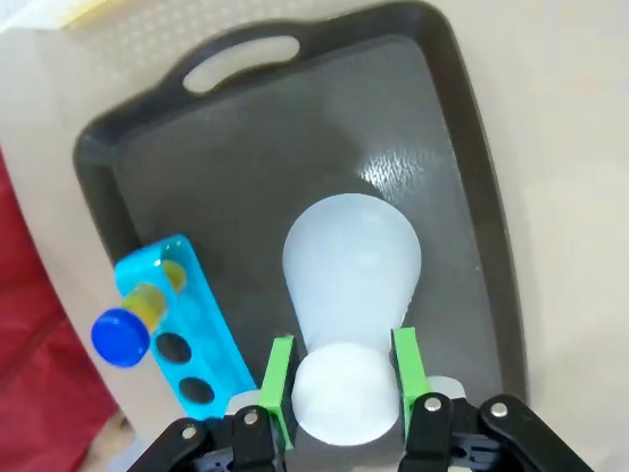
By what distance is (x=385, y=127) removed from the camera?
286 millimetres

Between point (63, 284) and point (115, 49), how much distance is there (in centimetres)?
21.1

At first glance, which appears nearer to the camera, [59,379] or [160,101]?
[160,101]

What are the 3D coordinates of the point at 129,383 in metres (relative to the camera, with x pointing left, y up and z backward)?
(0.178, -0.141, -0.352)

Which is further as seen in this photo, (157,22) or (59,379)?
(59,379)

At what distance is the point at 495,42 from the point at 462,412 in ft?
0.898

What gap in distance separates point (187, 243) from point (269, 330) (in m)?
0.097

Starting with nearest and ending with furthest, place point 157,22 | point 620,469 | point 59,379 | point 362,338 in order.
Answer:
point 362,338, point 157,22, point 59,379, point 620,469

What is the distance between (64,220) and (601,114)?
0.467 m

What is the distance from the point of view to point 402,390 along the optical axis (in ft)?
0.384

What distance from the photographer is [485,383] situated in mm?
339

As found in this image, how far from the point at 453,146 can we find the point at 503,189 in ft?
0.182

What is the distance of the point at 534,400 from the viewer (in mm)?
350

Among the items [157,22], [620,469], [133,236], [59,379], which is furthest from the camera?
[620,469]

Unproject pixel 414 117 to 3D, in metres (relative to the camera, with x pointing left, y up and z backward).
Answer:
(-0.072, 0.085, -0.284)

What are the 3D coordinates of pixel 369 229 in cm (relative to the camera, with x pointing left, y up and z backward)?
(-3.0, 0.4, -22.3)

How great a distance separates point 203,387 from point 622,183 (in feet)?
1.279

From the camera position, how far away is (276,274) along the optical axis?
1.036ft

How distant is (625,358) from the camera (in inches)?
13.31

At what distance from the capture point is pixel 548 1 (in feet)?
0.841

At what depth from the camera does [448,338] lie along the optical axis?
0.327m

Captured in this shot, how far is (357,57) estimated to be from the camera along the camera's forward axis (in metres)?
0.274

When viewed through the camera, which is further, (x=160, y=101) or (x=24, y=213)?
(x=24, y=213)
